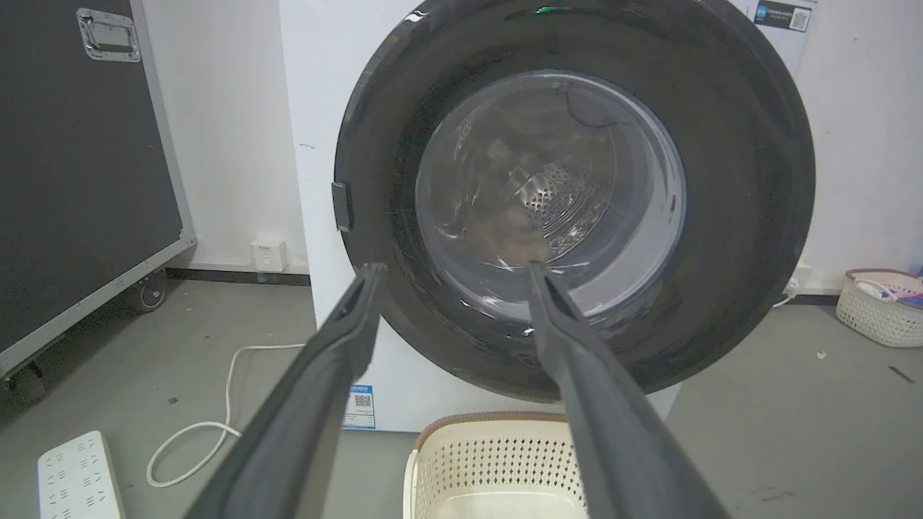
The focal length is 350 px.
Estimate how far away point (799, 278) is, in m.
1.097
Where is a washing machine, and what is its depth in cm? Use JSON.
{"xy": [572, 134], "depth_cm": 45.3}
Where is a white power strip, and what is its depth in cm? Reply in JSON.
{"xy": [78, 489], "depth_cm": 52.6}
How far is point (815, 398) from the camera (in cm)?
79.4
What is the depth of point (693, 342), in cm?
40.3
